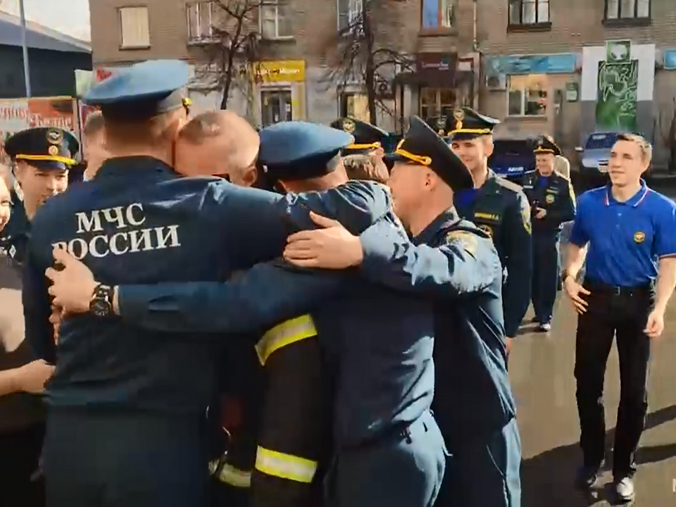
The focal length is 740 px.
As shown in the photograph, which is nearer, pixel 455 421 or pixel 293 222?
pixel 293 222

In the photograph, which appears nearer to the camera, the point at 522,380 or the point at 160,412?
the point at 160,412

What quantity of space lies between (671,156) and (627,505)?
4361mm

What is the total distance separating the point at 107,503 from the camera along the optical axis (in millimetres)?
1490

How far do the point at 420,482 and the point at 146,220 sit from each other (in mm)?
805

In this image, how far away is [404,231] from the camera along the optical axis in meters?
1.71

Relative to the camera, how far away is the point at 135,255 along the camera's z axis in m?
1.46

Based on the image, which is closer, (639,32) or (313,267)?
(313,267)

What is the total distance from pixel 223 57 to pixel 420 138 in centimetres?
493

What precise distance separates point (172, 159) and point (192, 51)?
17.1 feet

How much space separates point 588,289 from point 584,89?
3773 mm

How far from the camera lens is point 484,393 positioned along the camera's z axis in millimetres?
1977

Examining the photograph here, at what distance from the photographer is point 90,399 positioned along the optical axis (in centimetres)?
149

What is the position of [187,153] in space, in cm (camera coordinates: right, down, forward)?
(-33, -22, 161)

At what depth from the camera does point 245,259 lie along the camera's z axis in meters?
1.50

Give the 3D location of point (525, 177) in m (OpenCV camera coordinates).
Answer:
(1.73, -0.70, 6.82)

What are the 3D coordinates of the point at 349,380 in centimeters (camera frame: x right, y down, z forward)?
(2, 26, 151)

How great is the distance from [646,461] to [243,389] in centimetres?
287

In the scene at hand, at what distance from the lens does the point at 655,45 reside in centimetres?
659

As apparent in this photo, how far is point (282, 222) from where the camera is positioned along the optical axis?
4.75 feet

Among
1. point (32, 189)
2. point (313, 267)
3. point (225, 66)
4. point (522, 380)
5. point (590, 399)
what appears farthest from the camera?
point (225, 66)

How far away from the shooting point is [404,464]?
1.58 m

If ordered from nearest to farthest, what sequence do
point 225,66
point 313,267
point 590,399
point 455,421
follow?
point 313,267 → point 455,421 → point 590,399 → point 225,66
